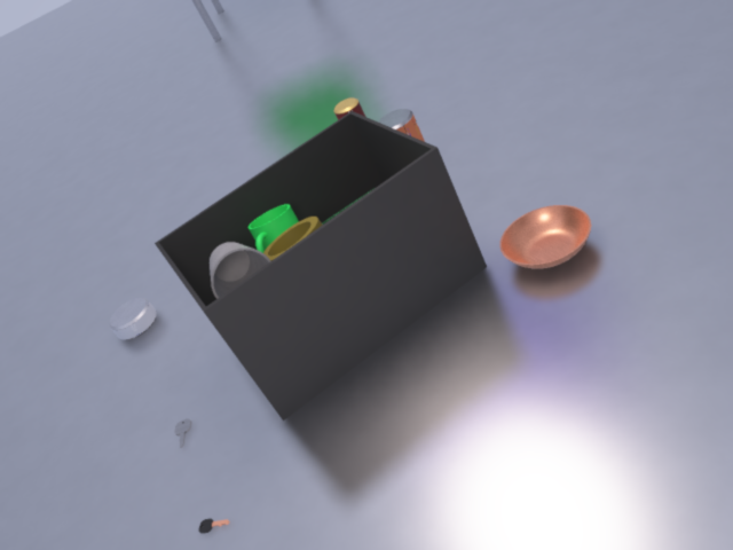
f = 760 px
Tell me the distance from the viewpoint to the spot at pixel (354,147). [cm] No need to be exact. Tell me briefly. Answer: 125 cm from the camera.
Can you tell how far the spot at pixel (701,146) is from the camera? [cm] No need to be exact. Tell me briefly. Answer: Roughly 116 cm from the viewpoint.
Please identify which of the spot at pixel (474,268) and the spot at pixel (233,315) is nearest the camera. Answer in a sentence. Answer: The spot at pixel (233,315) is closest.
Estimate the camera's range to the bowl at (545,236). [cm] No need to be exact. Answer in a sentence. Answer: The camera is 114 cm from the bowl at (545,236).
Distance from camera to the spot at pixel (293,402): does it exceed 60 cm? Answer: Yes
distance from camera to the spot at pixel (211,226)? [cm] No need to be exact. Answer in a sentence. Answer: The spot at pixel (211,226) sits about 119 cm away.
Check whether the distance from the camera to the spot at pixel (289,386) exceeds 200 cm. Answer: No
